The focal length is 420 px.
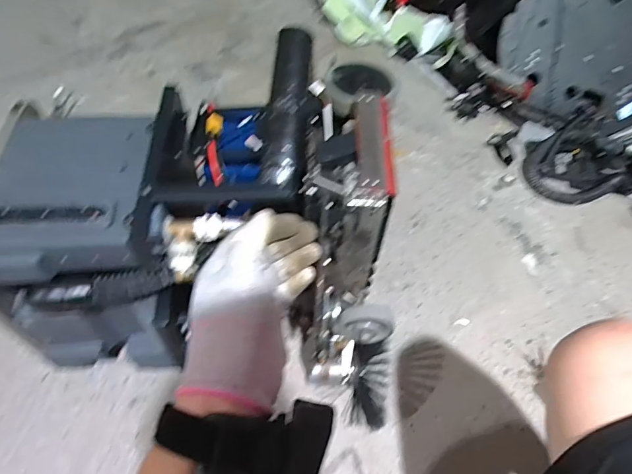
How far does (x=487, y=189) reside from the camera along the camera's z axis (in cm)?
119.5

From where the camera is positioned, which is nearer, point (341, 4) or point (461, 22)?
point (461, 22)

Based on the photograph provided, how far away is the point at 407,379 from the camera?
33.88 inches

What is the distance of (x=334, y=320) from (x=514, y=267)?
1.934ft

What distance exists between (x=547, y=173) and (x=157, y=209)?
1133 millimetres

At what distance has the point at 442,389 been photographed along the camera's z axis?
860 millimetres

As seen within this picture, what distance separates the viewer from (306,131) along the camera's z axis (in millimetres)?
692

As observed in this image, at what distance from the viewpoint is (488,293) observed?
1000mm

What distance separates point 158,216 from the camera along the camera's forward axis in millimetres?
605

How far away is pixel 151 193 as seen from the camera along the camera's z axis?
0.613 m

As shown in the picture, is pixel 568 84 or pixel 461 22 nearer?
pixel 568 84

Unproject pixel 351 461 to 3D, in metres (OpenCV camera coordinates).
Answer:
(0.067, 0.416, 0.773)

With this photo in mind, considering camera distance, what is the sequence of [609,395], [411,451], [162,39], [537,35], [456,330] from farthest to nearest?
[162,39]
[537,35]
[456,330]
[411,451]
[609,395]

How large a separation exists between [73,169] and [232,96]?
0.838 metres

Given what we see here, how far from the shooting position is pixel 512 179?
3.865 ft

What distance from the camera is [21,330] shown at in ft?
2.193

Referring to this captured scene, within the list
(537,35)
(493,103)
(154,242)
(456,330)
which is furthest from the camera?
(493,103)

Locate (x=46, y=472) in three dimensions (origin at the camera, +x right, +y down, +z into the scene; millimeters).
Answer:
(-467, 409, 750)

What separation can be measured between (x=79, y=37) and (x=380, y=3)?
1078 millimetres

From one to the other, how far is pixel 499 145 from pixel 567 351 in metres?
1.003

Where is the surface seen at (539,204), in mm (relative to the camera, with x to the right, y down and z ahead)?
(639, -91, 1162)

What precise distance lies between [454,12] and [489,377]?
1.179 metres

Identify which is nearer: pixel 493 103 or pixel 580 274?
pixel 580 274
